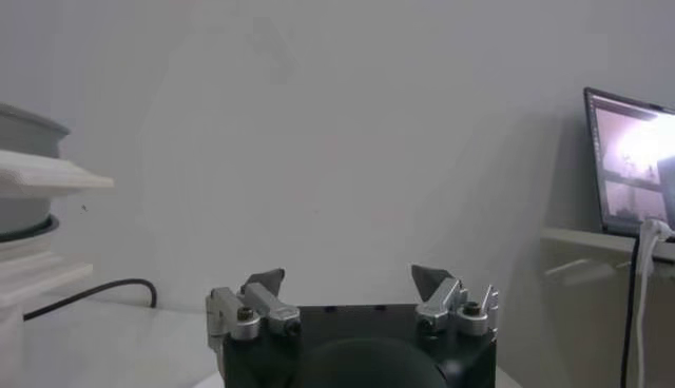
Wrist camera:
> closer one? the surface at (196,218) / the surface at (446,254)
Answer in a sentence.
The surface at (196,218) is nearer the lens.
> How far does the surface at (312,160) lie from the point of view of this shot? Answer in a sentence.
That's 585 millimetres.
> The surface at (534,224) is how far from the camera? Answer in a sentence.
I'd estimate 681 millimetres.
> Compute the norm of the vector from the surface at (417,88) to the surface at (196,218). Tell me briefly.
roughly 433 millimetres
